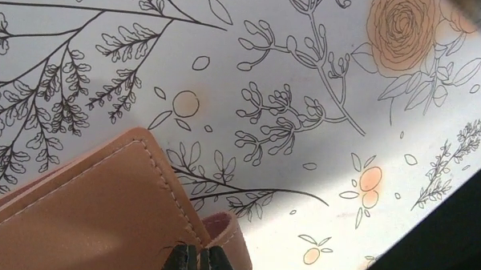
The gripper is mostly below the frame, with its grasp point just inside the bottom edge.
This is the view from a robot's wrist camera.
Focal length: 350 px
gripper has to go right for the tan-brown holder @ (43, 264)? Write 1 for yes and 0 for no.
0
